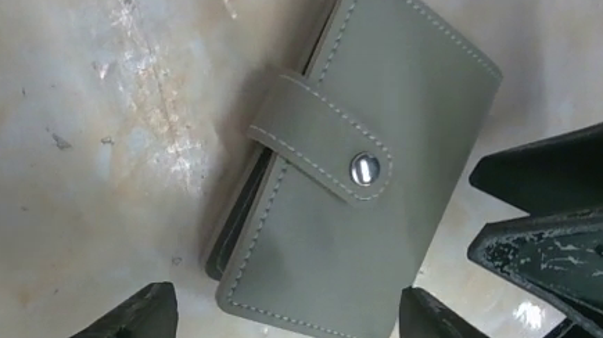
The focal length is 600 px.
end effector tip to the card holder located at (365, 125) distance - 0.06m
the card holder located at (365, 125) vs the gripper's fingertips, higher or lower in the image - higher
